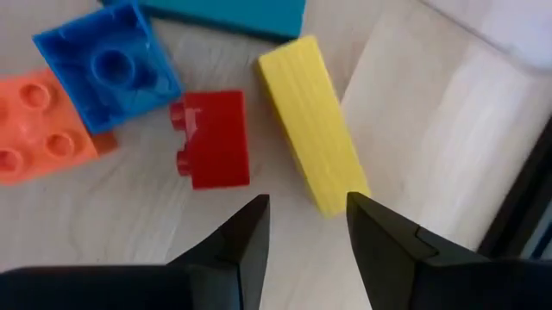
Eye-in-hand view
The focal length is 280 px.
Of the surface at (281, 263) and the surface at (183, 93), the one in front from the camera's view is the surface at (183, 93).
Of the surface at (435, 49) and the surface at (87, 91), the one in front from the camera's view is the surface at (87, 91).
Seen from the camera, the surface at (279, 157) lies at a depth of 0.125 m.
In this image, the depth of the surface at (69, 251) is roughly 0.117 m.
